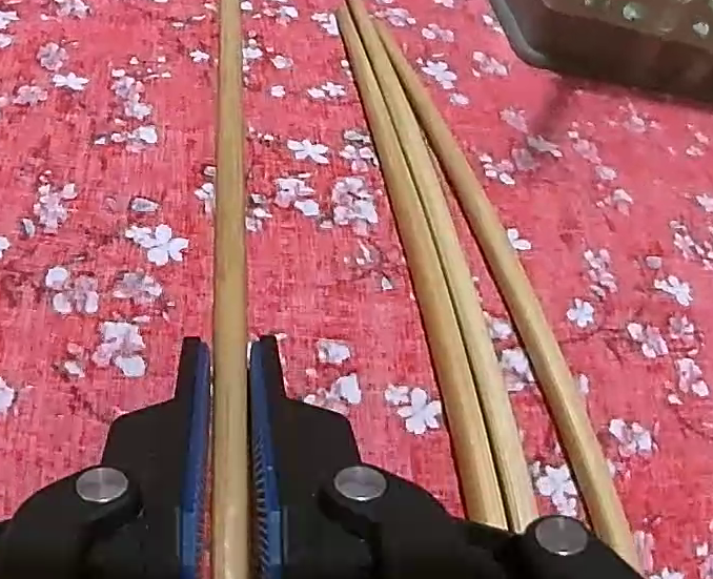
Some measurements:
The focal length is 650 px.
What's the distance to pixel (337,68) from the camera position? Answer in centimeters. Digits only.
18.9

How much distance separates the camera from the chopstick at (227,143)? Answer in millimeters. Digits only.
156

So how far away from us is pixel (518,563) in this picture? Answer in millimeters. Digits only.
73

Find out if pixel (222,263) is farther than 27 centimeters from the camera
Nope.

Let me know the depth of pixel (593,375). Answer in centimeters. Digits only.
15.4

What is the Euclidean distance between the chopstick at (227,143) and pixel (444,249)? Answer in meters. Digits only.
0.059

